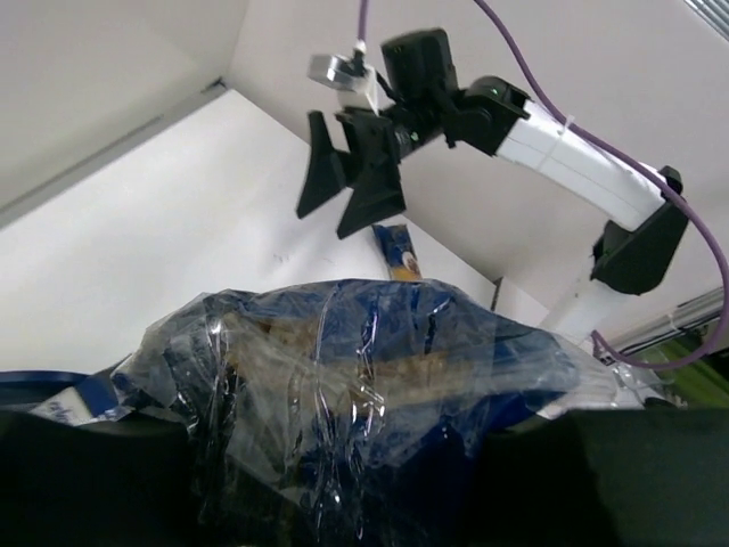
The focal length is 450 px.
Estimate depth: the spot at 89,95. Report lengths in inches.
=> The depth is 23.8 in.
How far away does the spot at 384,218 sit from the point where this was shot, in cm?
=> That's 48.0 cm.
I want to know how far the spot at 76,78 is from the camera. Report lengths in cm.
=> Roughly 56.4 cm from the viewpoint.
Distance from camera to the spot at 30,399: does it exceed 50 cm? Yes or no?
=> no
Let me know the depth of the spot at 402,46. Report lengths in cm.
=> It's 47.6 cm away.
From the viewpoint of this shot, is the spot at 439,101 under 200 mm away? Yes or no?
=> no
